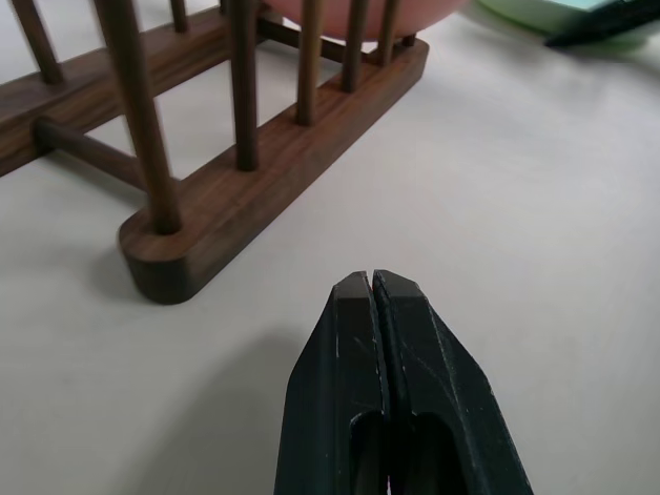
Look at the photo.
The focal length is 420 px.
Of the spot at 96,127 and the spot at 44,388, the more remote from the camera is the spot at 96,127.
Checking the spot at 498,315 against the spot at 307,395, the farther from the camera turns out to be the spot at 498,315.
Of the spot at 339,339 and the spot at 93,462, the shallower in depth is the spot at 339,339.
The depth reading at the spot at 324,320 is 0.075 m.
